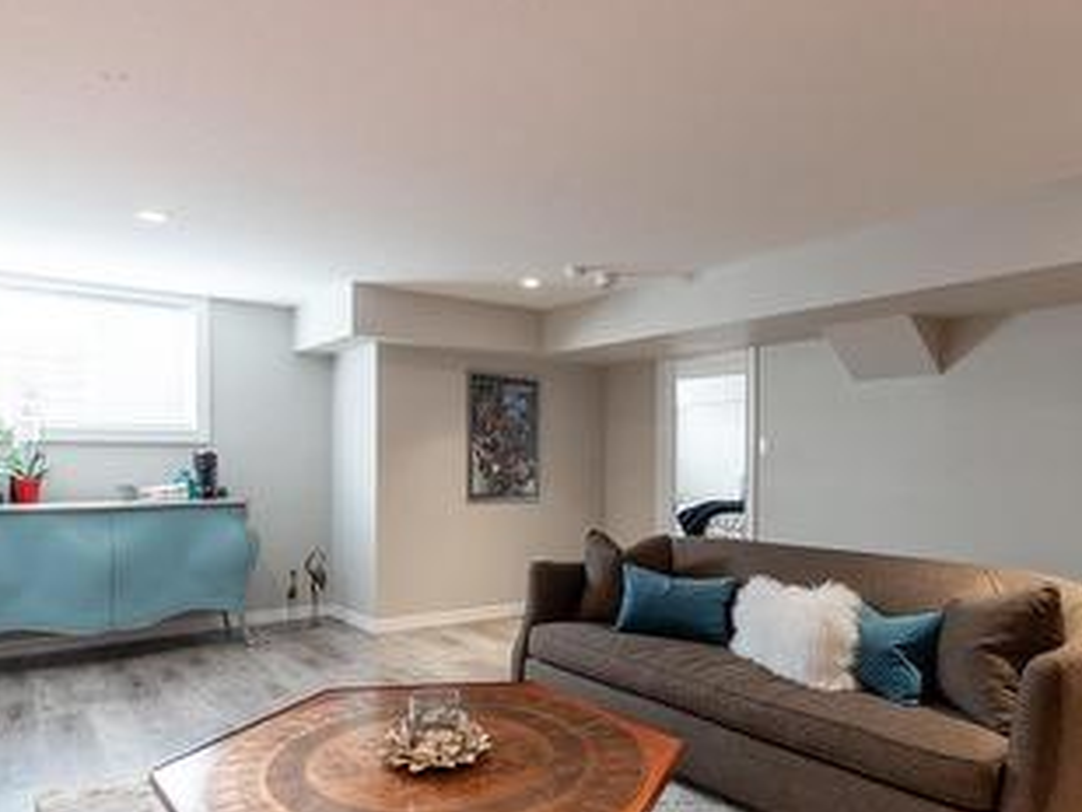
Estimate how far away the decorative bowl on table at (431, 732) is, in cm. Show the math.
Endpoints: (384, 745), (491, 745)
Actual size: about 28.7 cm
Apparent size = 491 - 384 = 107 px
Focal length: about 780 px
Depth = focal length * actual size / apparent size = 780 * 28.7 / 107 = 209.2 cm
